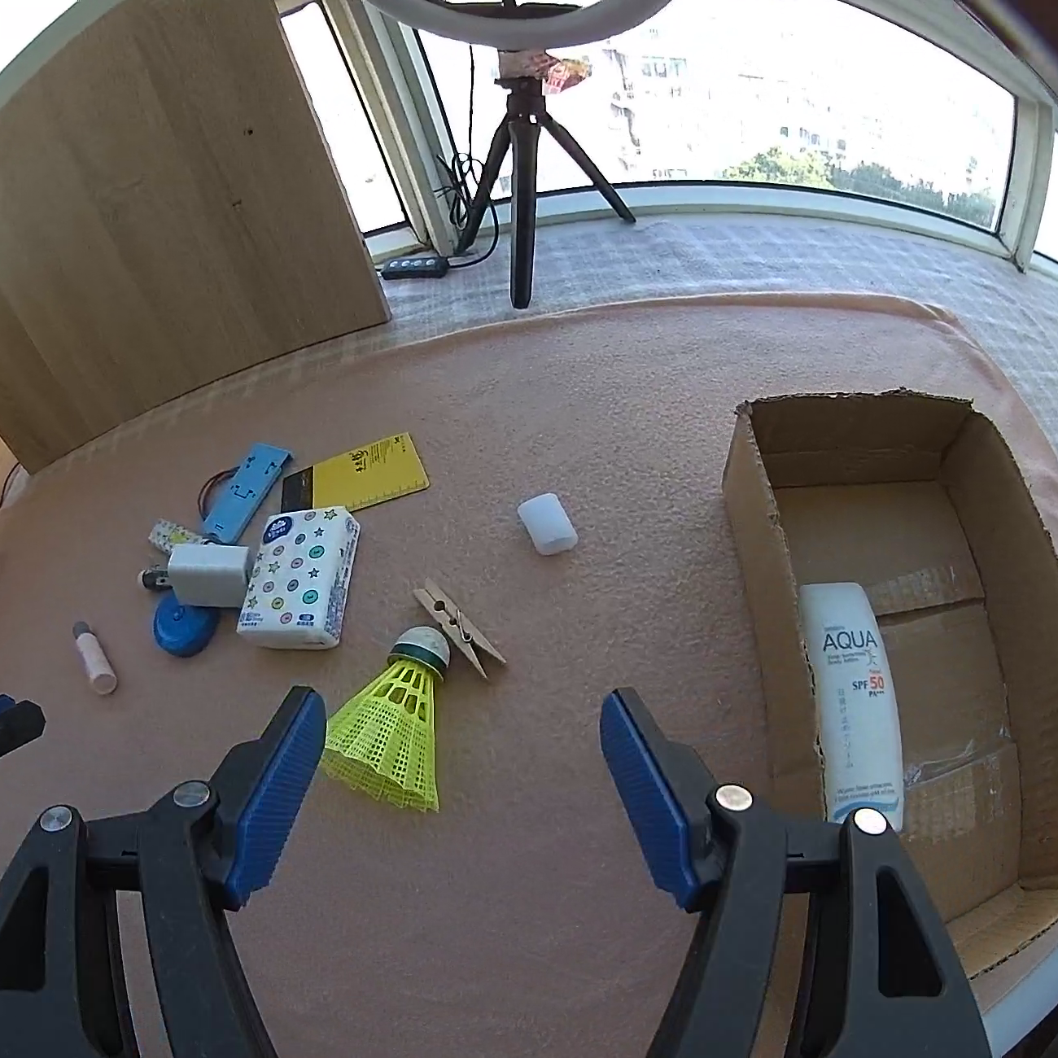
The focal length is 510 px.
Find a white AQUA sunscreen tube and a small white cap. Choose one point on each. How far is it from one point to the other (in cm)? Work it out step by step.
White AQUA sunscreen tube: at (854, 701), depth ≈ 14.8 cm
Small white cap: at (546, 526), depth ≈ 24.5 cm
Gap across the image ≈ 13.3 cm
Depth gap = 24.5 - 14.8 = 9.7 cm
Straight-line distance = √(gap across the image² + depth gap²) = √(13.3² + 9.7²) = 16.5 cm
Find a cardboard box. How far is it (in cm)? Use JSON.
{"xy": [752, 522], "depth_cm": 19.0}
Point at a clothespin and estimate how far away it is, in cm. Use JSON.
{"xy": [459, 627], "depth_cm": 23.2}
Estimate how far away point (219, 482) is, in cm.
34.5
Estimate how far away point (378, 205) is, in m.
0.425
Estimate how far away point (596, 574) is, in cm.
23.8
